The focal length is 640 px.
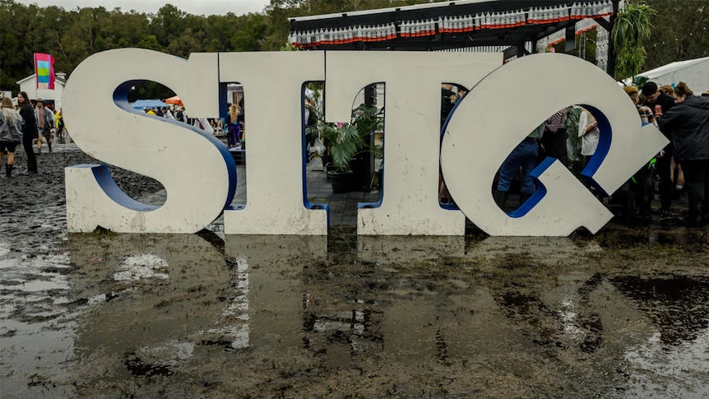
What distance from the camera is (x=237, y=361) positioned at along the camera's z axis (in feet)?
12.8

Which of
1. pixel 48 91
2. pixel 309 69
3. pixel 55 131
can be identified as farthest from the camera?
pixel 48 91

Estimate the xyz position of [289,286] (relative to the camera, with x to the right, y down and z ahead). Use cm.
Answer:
(-56, 74, 548)

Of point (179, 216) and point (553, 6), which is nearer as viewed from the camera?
point (179, 216)

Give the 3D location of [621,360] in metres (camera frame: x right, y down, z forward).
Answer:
(1.64, 0.99, 3.94)

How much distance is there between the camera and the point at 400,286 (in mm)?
5473

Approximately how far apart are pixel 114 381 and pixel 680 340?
11.8ft

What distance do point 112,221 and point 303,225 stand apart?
2.26 meters

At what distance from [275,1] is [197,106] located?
4148cm

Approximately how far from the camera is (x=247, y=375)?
3701 millimetres

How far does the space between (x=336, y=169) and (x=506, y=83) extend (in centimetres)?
403

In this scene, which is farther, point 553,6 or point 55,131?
point 55,131

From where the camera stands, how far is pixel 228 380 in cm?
364

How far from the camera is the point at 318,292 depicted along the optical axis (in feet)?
17.4

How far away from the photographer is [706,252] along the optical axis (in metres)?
6.77

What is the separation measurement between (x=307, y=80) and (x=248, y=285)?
2.81 m

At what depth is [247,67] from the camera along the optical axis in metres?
7.38

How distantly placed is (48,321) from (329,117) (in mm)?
3764

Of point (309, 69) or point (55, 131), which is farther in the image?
point (55, 131)

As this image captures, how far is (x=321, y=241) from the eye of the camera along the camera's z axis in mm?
7215

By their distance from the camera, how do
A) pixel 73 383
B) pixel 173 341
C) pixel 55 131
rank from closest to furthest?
pixel 73 383
pixel 173 341
pixel 55 131

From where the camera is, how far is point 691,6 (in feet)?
134

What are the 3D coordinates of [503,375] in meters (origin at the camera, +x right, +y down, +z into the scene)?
(0.87, 1.02, 3.72)
